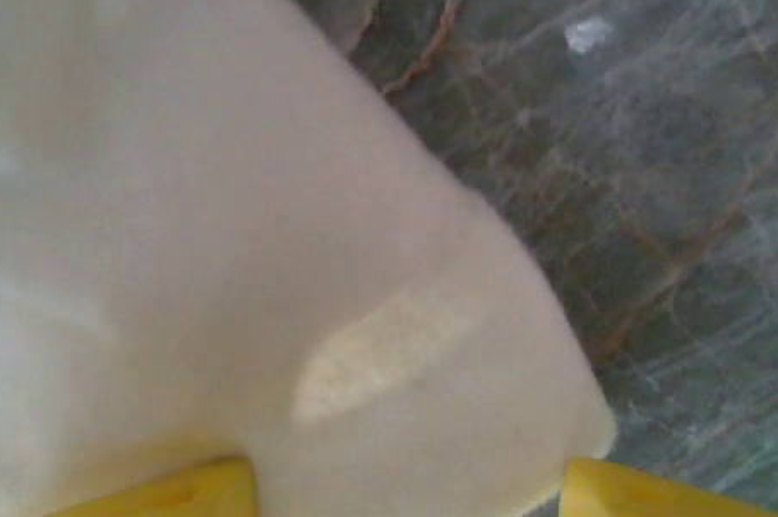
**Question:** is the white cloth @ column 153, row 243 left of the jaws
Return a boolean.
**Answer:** true

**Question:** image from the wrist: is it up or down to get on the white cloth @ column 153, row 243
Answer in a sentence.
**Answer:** Judging by the wrist camera, the tool tip reaches alignment with the white cloth @ column 153, row 243 by moving up.

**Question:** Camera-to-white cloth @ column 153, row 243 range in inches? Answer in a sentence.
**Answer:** The image puts the white cloth @ column 153, row 243 at a depth of 3.0 in.

